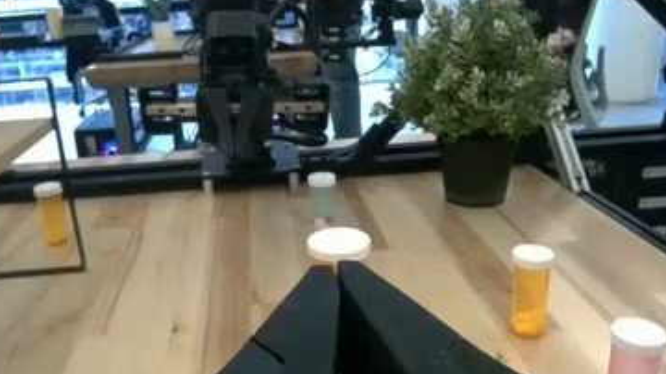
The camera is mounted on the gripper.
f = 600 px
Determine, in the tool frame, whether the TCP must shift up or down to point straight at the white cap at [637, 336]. down
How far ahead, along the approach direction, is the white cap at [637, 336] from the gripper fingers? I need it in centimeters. 16.9 cm
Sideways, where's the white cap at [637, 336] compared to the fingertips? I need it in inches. right by 7.0 in
